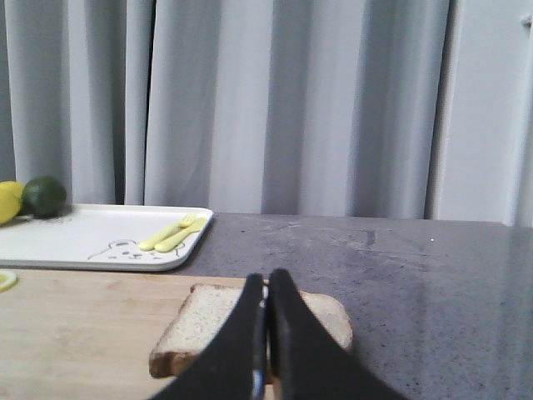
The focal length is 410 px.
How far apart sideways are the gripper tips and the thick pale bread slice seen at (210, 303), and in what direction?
About 1.9 inches to the left.
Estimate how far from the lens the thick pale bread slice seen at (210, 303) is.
It's roughly 13.4 inches from the lens.
